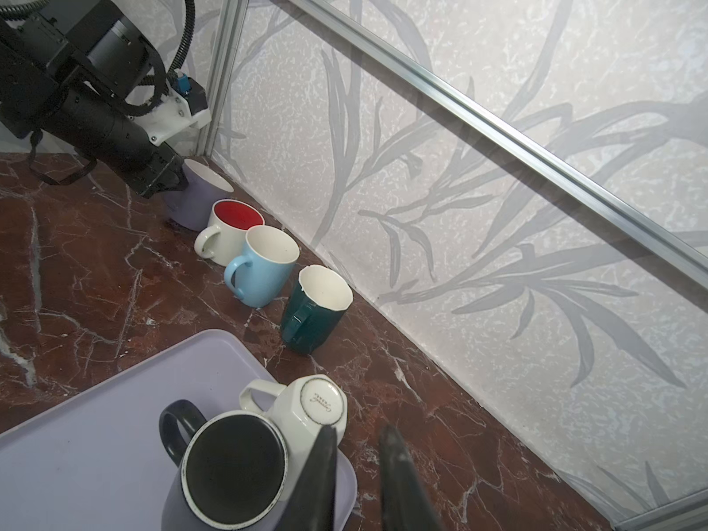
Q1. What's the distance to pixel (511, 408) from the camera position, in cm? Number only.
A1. 60.6

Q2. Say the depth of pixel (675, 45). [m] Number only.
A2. 0.390

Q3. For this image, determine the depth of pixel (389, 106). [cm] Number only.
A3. 57.4

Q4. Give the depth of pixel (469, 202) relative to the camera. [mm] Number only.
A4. 553

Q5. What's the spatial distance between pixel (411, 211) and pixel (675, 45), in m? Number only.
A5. 0.406

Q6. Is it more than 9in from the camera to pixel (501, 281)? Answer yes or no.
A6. Yes

